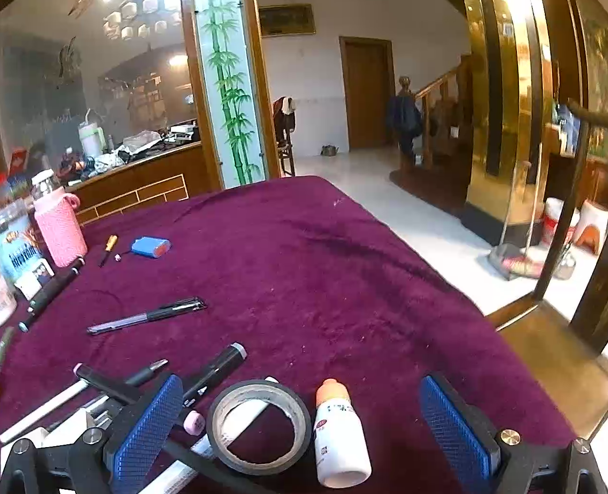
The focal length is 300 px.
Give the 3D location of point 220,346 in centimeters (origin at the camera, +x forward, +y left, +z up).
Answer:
(22.8, 7.0, -8.1)

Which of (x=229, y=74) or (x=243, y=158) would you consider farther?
(x=243, y=158)

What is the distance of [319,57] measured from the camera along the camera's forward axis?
3.90m

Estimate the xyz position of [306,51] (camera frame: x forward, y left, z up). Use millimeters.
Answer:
(3799, -43, 3030)

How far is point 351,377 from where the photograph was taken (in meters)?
0.19

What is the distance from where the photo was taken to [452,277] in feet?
5.00

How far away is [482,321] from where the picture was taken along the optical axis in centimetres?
21.0

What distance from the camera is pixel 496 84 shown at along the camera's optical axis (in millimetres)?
1365

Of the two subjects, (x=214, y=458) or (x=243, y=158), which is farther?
(x=243, y=158)

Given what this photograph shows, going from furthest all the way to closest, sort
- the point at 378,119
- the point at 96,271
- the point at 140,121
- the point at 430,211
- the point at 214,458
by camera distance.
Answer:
1. the point at 378,119
2. the point at 430,211
3. the point at 140,121
4. the point at 96,271
5. the point at 214,458

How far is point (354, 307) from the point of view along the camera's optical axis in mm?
253

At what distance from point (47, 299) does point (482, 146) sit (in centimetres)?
226.9

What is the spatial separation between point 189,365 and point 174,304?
0.262ft

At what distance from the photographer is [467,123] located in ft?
9.02

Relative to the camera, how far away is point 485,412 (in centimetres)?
13.5

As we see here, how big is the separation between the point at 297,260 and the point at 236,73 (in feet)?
3.76

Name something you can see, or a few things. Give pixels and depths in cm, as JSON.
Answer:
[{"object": "single black pen", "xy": [147, 316], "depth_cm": 26.2}, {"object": "orange cap", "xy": [333, 392], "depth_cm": 15.7}]

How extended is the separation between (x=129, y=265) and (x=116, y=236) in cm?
15.7
